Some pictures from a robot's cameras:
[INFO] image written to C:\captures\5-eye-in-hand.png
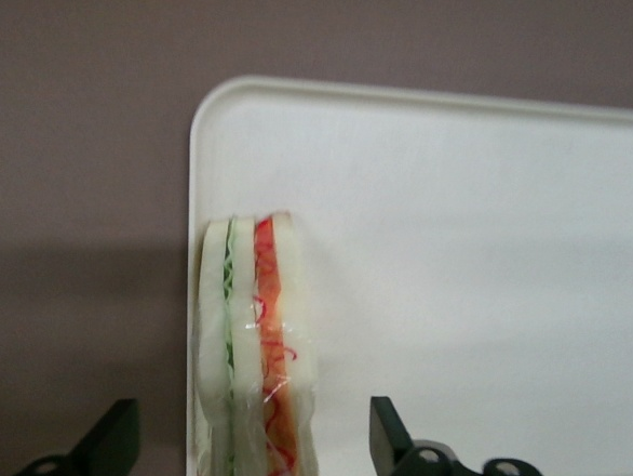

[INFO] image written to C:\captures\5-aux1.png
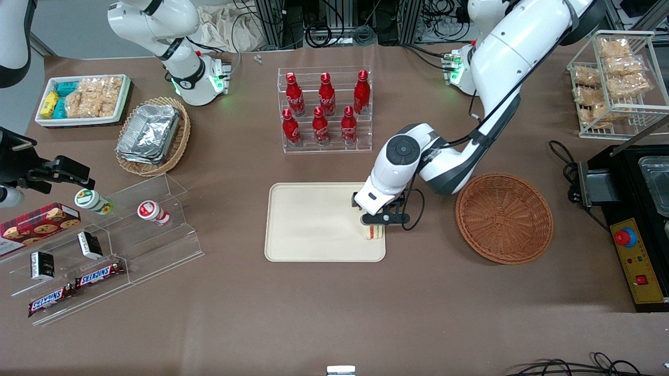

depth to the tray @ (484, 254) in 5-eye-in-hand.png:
0.269 m.
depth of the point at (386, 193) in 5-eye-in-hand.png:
0.257 m.
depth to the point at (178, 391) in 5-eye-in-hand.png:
0.250 m.
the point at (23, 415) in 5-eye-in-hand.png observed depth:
0.239 m.
